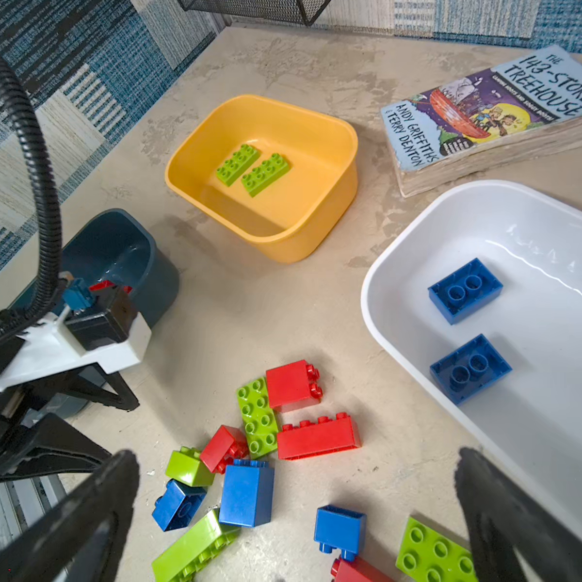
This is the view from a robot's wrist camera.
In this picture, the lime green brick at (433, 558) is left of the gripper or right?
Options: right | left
right
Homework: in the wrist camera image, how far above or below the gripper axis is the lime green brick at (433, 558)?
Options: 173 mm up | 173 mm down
173 mm down
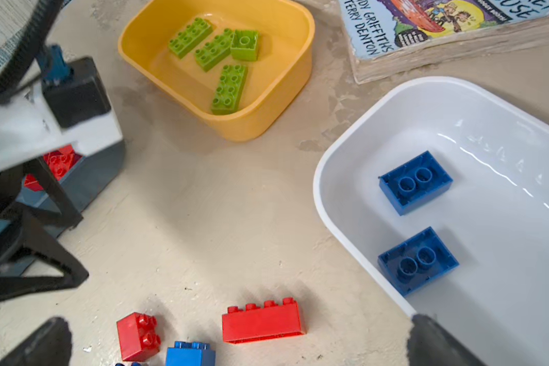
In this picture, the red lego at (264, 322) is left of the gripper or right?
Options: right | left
right
